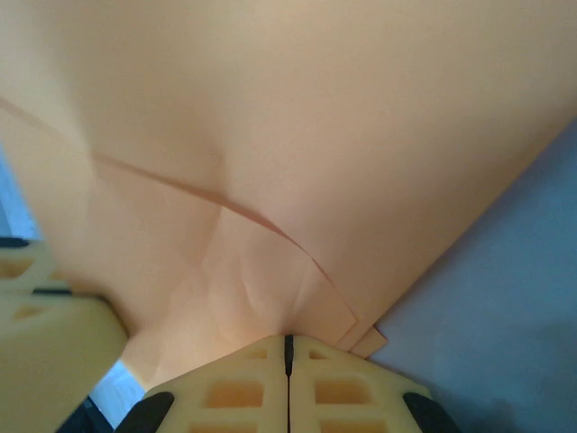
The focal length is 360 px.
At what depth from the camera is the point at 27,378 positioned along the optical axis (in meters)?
0.07

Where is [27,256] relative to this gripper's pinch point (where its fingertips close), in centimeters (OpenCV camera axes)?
(-7.0, -2.6, 0.0)

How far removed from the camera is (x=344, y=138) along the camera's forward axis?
0.07 m

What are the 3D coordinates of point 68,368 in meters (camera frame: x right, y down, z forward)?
(-0.047, 0.032, 0.075)

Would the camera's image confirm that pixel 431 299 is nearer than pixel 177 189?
Yes

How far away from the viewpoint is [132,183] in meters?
0.09

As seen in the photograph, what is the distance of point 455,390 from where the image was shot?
6.5 centimetres

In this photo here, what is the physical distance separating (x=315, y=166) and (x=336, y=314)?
0.03 meters

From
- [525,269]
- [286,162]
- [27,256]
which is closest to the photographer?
[525,269]

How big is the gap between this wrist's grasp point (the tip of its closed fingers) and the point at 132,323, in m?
0.05

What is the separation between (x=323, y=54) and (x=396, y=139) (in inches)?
0.77

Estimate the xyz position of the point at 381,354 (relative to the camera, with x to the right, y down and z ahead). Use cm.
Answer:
(2.0, 2.8, 7.5)

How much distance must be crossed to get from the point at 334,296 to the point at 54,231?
0.07m

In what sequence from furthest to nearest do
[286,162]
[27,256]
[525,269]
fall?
1. [27,256]
2. [286,162]
3. [525,269]

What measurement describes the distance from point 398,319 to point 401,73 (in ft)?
0.15

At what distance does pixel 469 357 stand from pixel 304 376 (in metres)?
0.03

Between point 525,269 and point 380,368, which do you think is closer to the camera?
point 525,269

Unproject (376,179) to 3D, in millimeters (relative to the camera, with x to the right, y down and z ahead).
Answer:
(16, -7, 64)

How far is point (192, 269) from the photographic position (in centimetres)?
9.6

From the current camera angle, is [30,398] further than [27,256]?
No

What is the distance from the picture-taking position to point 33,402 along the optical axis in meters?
0.07

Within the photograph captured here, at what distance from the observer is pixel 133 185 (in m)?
0.09

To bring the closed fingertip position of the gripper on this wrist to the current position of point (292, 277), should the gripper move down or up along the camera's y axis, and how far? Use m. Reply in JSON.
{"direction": "up", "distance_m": 0.022}

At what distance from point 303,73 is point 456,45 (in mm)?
26

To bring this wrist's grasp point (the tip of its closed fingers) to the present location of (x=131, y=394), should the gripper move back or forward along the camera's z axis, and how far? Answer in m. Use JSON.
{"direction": "forward", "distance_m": 0.162}

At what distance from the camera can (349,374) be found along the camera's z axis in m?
0.07

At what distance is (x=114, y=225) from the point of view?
9.1cm
